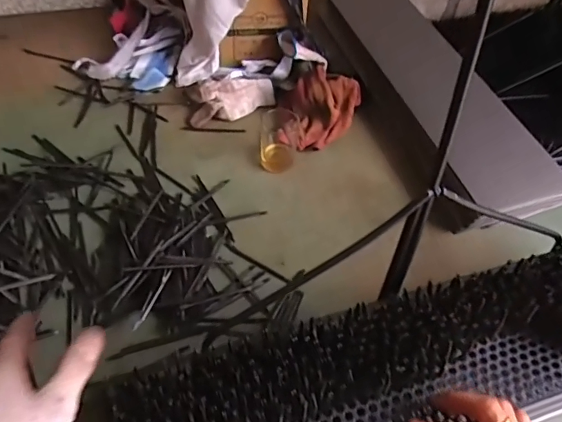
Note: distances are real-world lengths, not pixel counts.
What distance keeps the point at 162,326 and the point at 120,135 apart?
1.162 ft

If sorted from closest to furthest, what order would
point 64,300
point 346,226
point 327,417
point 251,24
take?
point 327,417
point 64,300
point 346,226
point 251,24

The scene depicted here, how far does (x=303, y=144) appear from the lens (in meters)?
0.746

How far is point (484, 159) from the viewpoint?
0.753 meters

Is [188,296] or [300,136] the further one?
[300,136]

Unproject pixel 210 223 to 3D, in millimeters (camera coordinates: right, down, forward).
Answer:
(-99, 18, 659)

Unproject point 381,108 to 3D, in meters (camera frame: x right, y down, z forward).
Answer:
(0.180, -0.183, 0.838)

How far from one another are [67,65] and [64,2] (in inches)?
9.14

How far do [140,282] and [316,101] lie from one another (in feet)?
1.282

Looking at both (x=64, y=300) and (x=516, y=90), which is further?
(x=516, y=90)

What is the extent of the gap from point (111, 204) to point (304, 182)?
11.17 inches

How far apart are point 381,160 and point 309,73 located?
0.186m

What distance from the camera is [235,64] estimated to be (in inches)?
33.87

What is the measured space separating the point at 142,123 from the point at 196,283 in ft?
1.095

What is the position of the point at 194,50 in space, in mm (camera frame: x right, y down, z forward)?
(-158, -292, 858)

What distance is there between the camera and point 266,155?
0.735 meters

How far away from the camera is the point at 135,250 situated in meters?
0.609

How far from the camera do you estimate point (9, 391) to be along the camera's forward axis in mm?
314

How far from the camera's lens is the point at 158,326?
1.832 feet

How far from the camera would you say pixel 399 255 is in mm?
461

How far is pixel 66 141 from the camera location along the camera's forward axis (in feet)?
2.472

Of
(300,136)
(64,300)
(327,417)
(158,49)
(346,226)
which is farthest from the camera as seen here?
(158,49)

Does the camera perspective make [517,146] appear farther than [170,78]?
No
